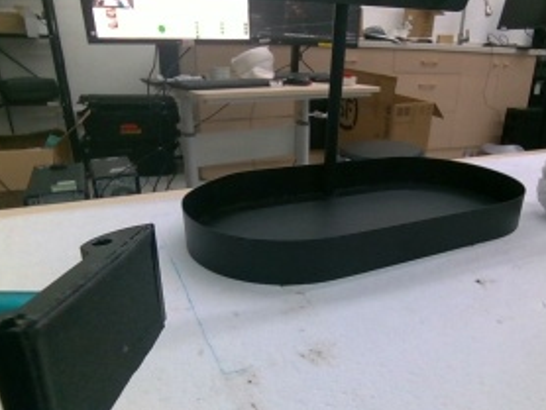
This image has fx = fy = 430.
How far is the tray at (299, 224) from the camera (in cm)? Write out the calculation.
Physical size: about 25.4 cm
Opposite edges: (187, 236), (521, 202)
Size in pixels = sqrt((521 - 187)^2 + (236 - 202)^2) = 336 px
Distance from the camera = focal length * physical size / size in pixels = 430 * 25.4 / 336 = 32.5 cm
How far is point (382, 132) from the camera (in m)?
2.383
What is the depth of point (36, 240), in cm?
31.5
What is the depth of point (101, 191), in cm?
152.9
